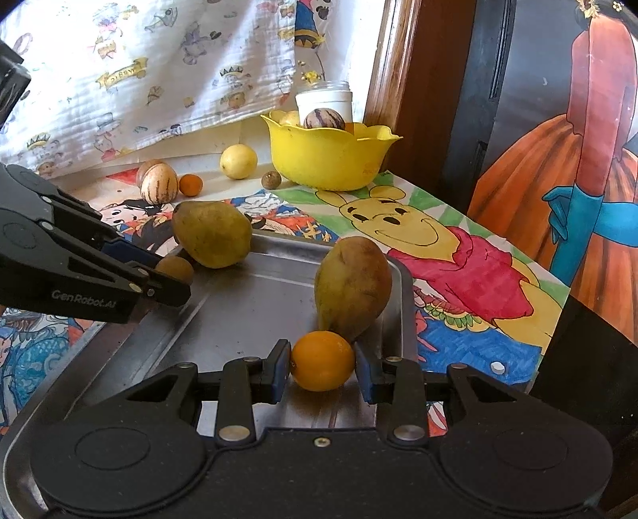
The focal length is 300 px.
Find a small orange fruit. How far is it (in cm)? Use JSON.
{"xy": [322, 361], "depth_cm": 13.2}
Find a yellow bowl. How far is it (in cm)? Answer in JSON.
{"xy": [329, 159], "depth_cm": 37.0}
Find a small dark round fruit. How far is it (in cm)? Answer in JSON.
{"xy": [322, 117], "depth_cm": 33.0}
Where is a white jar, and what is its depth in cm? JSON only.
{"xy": [324, 94], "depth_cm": 35.1}
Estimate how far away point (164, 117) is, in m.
0.347
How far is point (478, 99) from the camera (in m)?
0.514
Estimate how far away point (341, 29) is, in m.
0.434
